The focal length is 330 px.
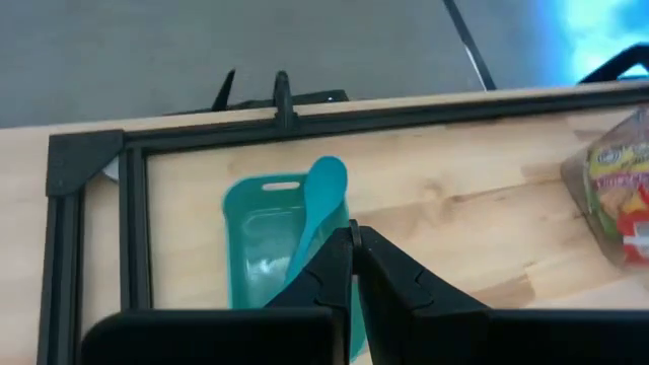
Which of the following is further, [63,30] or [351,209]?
[63,30]

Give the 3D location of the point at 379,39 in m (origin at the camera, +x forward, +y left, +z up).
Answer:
(1.725, -0.281, 0.774)

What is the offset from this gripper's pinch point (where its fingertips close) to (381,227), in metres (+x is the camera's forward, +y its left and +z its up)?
(0.239, -0.048, -0.025)

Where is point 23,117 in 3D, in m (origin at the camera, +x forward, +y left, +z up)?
(1.187, 1.106, 0.251)

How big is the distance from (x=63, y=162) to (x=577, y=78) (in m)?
2.442

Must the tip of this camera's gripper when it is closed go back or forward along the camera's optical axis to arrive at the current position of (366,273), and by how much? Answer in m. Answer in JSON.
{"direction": "back", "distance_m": 0.023}

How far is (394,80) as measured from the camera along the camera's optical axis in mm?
1626

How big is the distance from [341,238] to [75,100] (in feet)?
5.078

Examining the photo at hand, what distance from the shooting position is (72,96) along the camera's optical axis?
1257 mm

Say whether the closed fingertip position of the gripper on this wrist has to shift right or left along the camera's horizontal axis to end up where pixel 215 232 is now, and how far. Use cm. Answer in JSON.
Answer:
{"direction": "left", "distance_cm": 11.6}

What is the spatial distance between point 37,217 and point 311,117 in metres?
0.270

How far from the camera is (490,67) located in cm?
180.9

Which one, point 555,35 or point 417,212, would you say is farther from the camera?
point 555,35

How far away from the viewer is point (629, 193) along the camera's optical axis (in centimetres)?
35.5

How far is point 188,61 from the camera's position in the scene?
1.430 metres

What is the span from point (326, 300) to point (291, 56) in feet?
5.383

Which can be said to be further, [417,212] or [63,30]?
[63,30]

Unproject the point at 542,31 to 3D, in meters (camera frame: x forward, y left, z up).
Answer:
(2.029, -1.347, 0.962)

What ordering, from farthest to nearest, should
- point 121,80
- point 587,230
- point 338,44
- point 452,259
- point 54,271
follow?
point 338,44 > point 121,80 > point 587,230 > point 452,259 > point 54,271

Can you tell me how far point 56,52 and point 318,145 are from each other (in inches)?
60.02

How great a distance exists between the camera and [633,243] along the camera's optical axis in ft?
1.181

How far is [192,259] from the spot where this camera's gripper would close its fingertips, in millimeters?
238

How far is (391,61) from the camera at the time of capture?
5.490 ft

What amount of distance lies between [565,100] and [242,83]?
1.252 m

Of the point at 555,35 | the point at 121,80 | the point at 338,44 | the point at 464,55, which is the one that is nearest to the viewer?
the point at 121,80

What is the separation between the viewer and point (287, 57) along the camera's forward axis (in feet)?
5.097

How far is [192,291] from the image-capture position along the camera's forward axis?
11.42 inches
